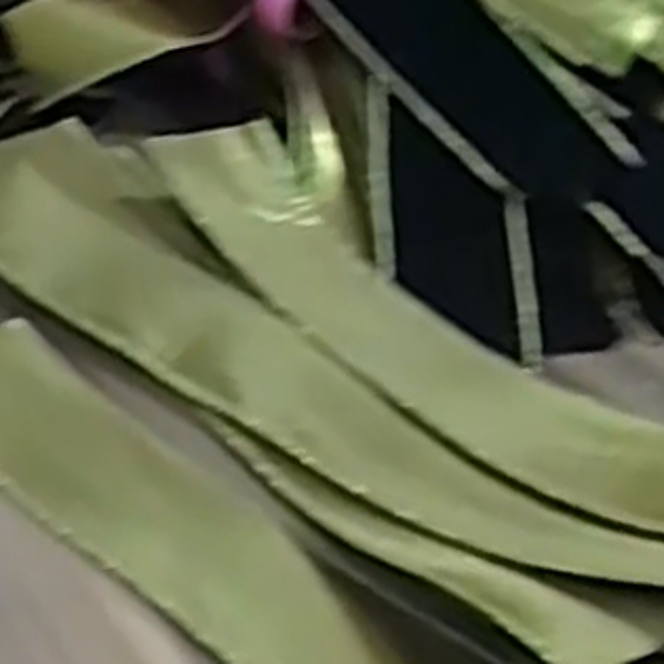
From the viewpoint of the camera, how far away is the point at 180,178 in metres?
0.672

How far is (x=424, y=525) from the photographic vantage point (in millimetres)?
451

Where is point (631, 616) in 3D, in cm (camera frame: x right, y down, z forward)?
(7.9, 7.6, 38.4)

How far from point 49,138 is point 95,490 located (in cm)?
25.1

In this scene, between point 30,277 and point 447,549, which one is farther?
point 30,277

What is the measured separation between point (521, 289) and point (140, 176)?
20.2 centimetres

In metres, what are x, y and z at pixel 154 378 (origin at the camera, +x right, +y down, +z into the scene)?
(-0.066, 0.017, 0.538)

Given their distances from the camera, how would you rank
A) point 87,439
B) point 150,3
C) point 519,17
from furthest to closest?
point 150,3
point 519,17
point 87,439

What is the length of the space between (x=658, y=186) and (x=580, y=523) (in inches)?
10.26

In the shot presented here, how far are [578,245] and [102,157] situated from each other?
23.8 centimetres

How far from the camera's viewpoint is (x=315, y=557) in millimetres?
464

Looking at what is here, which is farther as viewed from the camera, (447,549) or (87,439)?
(87,439)

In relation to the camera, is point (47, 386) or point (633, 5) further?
point (633, 5)

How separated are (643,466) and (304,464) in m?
0.114

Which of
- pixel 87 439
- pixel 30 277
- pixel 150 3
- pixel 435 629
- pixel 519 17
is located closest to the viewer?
pixel 435 629

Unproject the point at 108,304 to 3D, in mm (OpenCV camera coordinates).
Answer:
(-87, -11, 561)

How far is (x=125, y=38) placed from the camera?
0.809 metres

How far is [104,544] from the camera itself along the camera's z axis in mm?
473

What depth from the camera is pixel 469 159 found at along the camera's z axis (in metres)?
0.630

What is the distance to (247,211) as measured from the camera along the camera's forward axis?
65.6 cm

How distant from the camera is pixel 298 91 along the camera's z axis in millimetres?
703

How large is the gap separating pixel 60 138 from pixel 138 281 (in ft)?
0.533

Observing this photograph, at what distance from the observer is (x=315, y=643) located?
1.389 ft
